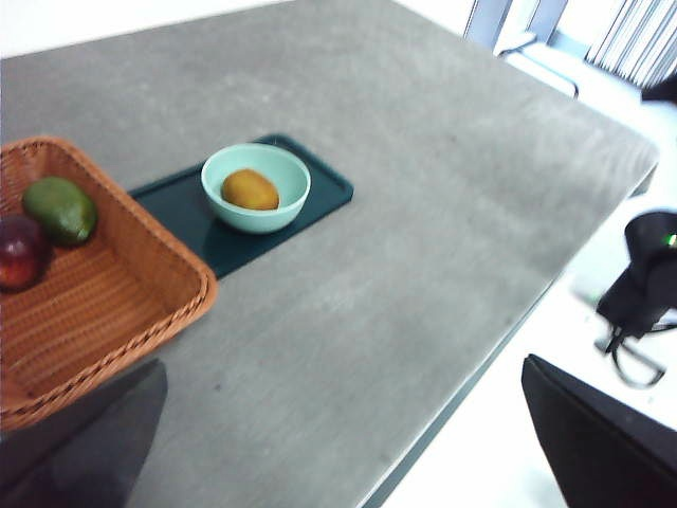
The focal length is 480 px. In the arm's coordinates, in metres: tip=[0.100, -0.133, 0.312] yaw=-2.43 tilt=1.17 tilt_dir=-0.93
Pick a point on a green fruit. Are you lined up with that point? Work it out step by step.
Green fruit: at (55, 201)
Going straight down, the gripper lands: below the image
Gap right in the image ≈ -0.247 m
Gap up in the image ≈ 0.296 m
Image right, in the arm's axes = (cos(yaw), sin(yaw)) = (cos(-2.43), sin(-2.43)) = (-0.757, -0.653)
Image up, in the arm's axes = (-sin(yaw), cos(yaw)) = (0.653, -0.757)
Move = gap right × image right + gap up × image up = -0.247 × (-0.757, -0.653) + 0.296 × (0.653, -0.757) = (0.380, -0.063) m
Target = tip + move = (0.100, -0.133) + (0.380, -0.063) = (0.480, -0.196) m
Length of the move = √(0.380² + (-0.063)²) = 0.385 m
Lined up (within 0.02 m)? 0.385 ≥ 0.02, so no
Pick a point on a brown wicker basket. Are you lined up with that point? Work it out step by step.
Brown wicker basket: at (113, 295)
Going straight down, the gripper lands: below the image
Gap right in the image ≈ -0.183 m
Gap up in the image ≈ 0.237 m
Image right, in the arm's axes = (cos(yaw), sin(yaw)) = (cos(-2.43), sin(-2.43)) = (-0.757, -0.653)
Image up, in the arm's axes = (-sin(yaw), cos(yaw)) = (0.653, -0.757)
Move = gap right × image right + gap up × image up = -0.183 × (-0.757, -0.653) + 0.237 × (0.653, -0.757) = (0.293, -0.060) m
Target = tip + move = (0.100, -0.133) + (0.293, -0.060) = (0.393, -0.193) m
Length of the move = √(0.293² + (-0.060)²) = 0.299 m
Lined up (within 0.02 m)? 0.299 ≥ 0.02, so no
